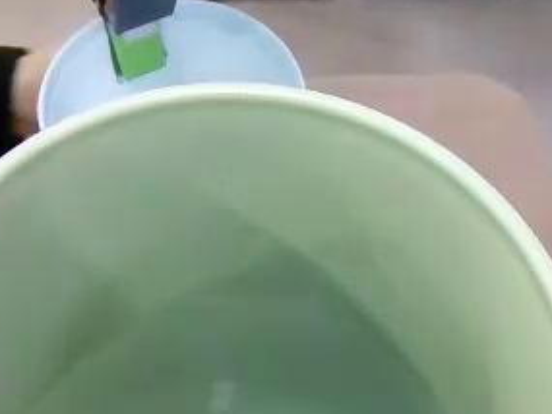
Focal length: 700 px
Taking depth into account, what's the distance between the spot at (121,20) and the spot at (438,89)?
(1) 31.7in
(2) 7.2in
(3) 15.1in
(3)
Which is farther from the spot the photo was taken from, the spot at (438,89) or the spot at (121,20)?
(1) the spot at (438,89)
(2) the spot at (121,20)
(1)
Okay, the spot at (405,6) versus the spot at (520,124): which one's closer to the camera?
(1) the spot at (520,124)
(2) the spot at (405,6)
(1)
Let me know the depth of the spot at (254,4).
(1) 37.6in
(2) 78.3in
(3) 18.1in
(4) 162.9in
(2)
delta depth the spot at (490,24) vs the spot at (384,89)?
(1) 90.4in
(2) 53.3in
(2)
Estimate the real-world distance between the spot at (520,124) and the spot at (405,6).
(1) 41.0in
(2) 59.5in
(2)
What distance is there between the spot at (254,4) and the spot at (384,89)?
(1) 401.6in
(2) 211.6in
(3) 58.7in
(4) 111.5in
(3)
